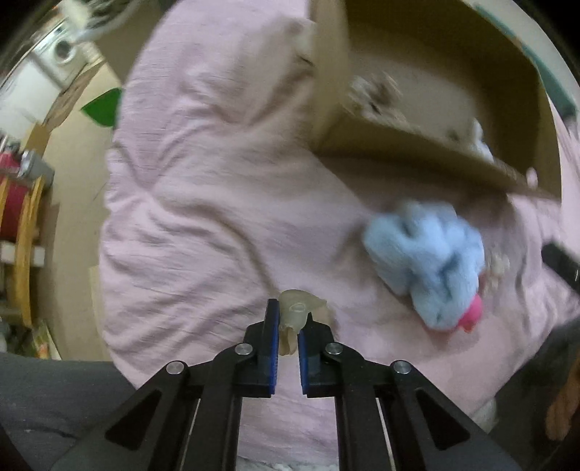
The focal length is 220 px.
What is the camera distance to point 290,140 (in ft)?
0.55

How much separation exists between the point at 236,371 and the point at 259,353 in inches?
0.49

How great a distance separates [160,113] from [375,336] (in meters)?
0.29

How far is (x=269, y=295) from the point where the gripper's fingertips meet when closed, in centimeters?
2.1

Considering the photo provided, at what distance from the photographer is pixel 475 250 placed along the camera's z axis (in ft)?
0.36

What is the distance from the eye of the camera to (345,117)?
8.6 cm

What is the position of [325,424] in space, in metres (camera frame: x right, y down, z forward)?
(0.026, 0.122, 0.116)

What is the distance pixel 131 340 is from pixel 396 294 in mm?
217

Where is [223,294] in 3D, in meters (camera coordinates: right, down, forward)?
(-0.045, 0.034, 0.151)

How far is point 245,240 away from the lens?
0.486 feet

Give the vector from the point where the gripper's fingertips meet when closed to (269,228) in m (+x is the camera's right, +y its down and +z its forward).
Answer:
(-0.011, -0.047, 0.014)

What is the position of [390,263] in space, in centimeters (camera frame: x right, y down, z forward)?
(6.2, 1.0, 12.4)

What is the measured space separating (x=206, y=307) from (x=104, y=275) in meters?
0.13

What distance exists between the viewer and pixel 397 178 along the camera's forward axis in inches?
6.51

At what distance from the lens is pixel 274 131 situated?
171mm

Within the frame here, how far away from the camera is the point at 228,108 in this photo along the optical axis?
182mm

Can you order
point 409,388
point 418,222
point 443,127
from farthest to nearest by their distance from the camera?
point 443,127, point 418,222, point 409,388

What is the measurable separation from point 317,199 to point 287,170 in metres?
0.03

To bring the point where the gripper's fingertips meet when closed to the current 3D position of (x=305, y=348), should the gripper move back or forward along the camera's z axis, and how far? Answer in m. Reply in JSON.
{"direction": "back", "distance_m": 0.049}

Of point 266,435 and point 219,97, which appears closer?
point 266,435

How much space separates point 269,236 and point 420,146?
0.11 metres

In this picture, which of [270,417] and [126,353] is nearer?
[270,417]

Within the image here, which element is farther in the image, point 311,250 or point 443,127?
point 443,127

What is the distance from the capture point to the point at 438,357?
136mm

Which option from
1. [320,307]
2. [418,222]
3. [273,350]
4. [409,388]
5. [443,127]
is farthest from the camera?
[443,127]

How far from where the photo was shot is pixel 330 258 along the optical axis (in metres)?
0.15

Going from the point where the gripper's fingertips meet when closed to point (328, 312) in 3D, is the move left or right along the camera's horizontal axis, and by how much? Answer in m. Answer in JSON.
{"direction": "right", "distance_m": 0.028}
